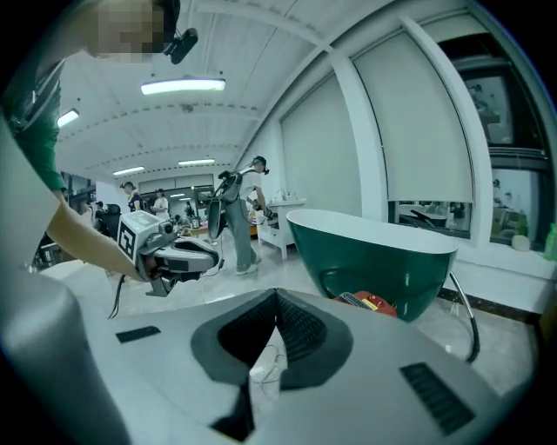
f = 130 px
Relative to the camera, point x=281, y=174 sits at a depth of 244.7 centimeters.
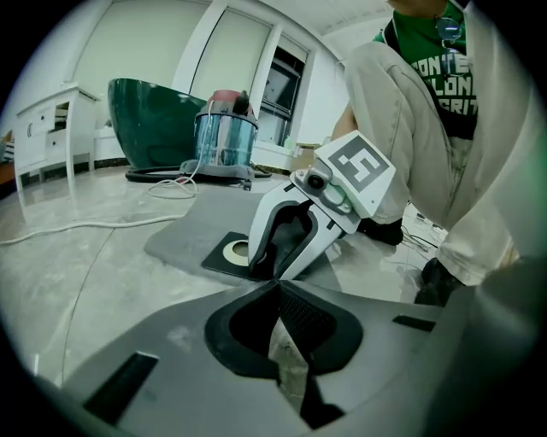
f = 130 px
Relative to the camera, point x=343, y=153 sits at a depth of 12.2 centimeters.
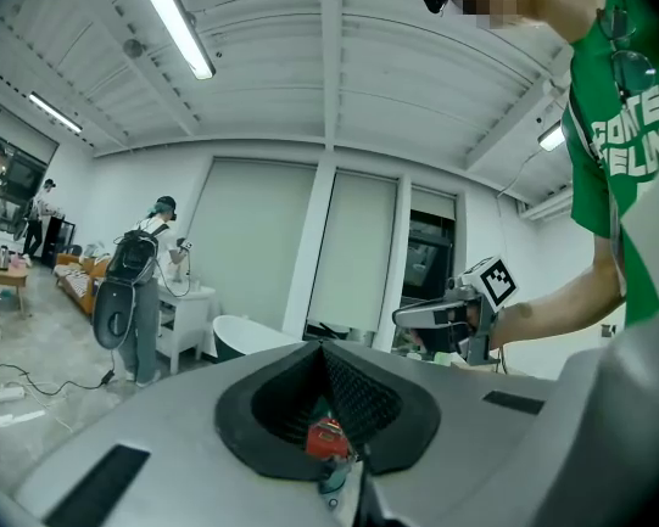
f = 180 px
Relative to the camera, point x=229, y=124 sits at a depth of 182.5 centimeters.
